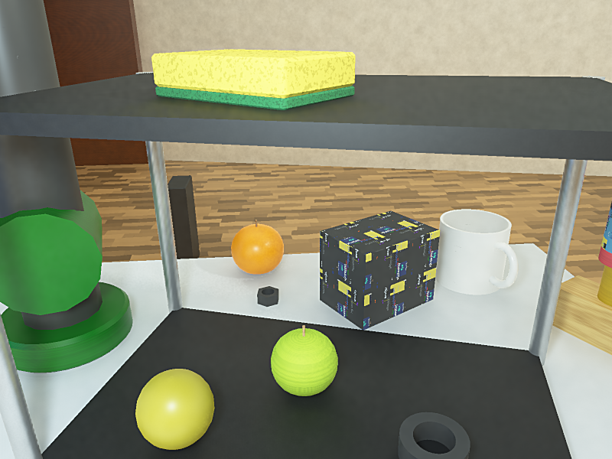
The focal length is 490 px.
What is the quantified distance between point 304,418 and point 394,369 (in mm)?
108

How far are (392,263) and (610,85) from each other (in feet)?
0.909

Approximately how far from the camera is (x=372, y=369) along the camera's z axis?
48.0 cm

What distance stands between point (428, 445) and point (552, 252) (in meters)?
0.209

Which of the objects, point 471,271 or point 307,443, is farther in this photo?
point 471,271

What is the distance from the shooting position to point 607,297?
1.687 feet

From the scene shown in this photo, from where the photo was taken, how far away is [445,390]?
0.450 meters

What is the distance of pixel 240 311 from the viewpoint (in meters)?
0.602

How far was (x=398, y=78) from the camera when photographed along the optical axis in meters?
0.406

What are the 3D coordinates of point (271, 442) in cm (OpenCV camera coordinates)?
(-2.8, 17.2, 39.7)

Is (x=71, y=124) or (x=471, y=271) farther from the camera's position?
(x=471, y=271)

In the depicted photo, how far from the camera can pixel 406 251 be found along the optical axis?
0.561m

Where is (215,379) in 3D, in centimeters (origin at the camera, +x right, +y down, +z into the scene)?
(-8.7, 14.3, 46.9)

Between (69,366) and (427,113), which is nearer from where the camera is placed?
(427,113)

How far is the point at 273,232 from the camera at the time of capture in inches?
26.53

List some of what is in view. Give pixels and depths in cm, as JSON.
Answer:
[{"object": "ball", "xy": [174, 408], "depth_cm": 36.3}, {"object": "sponge", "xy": [255, 76], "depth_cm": 26.2}, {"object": "mug", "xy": [474, 252], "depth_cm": 61.1}, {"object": "nut", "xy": [268, 296], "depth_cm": 60.8}]

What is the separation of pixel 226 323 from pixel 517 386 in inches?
12.03

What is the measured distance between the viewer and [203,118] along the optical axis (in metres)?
0.239
